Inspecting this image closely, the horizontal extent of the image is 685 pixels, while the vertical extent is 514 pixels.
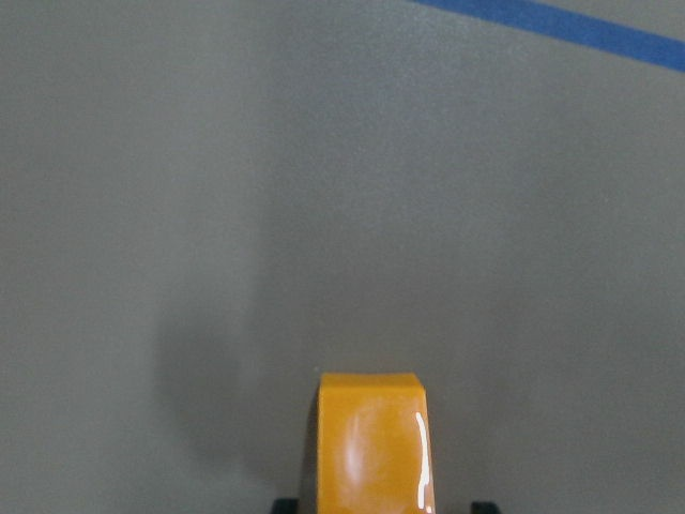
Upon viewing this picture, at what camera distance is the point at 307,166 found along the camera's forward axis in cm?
16.3

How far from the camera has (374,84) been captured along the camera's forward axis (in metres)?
0.163

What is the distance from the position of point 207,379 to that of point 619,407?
137mm

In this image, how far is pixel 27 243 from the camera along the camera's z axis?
162 millimetres

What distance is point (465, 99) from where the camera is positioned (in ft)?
0.537

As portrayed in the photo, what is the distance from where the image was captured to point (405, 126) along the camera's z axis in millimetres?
163

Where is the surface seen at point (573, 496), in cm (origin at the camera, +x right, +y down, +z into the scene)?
(7.6, 8.0, 16.4)

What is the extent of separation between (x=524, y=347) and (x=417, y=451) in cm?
5.3

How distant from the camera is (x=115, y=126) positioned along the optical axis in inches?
6.39

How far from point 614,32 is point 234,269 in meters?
0.149

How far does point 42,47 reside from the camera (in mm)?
162

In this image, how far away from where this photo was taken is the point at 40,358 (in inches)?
6.38

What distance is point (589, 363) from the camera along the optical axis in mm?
164

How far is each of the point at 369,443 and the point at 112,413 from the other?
0.284 feet

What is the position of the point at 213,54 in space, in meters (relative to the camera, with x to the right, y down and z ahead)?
(-0.043, -0.066, 0.163)

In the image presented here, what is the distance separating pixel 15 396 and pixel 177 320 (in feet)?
0.193

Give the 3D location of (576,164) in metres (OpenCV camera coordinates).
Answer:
(0.077, -0.030, 0.164)

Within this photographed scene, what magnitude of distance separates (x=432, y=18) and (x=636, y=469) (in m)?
0.164
